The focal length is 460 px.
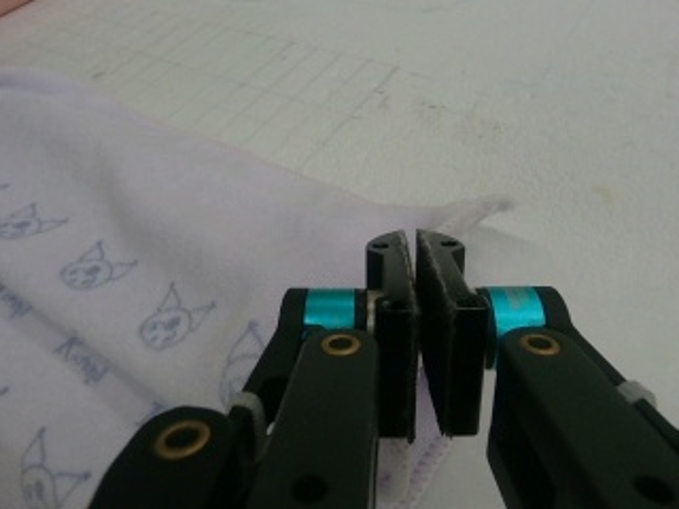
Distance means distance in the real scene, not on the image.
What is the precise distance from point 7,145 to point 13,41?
174mm

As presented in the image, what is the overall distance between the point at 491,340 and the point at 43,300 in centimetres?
17.9

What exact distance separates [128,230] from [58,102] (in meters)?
0.12

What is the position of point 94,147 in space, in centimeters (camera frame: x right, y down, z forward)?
(-12.3, -5.4, 23.8)

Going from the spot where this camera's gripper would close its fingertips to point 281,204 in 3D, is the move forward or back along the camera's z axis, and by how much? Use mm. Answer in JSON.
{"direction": "forward", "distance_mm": 80}

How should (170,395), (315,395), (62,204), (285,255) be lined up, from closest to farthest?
(315,395)
(170,395)
(285,255)
(62,204)

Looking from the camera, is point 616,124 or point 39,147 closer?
point 616,124

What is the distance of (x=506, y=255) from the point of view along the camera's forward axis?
17.1cm

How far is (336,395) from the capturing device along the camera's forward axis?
0.06m

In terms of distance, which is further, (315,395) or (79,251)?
(79,251)

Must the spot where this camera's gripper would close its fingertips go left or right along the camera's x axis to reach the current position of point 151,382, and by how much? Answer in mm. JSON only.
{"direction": "left", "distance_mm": 76}

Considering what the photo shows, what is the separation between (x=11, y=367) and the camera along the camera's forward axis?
173mm

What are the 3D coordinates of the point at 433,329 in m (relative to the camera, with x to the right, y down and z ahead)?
(0.018, 0.014, 0.087)

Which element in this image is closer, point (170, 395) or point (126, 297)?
point (170, 395)

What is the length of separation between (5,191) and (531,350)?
25.4 cm

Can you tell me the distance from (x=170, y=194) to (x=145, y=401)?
92 millimetres

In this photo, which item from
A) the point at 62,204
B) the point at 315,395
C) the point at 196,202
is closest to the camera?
the point at 315,395

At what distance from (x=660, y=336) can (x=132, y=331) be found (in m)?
0.18

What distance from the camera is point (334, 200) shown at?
0.624 ft

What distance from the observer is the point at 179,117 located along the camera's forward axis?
26.3 centimetres

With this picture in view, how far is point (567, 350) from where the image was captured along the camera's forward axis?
0.217 ft

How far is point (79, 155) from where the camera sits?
23.9cm

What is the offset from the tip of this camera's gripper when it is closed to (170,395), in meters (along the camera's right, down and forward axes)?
(-0.068, 0.038, 0.037)

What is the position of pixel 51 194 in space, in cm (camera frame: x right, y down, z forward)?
(-13.8, -2.9, 22.7)

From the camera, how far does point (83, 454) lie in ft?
0.46

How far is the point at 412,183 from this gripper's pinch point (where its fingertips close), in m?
0.10

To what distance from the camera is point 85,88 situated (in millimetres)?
285
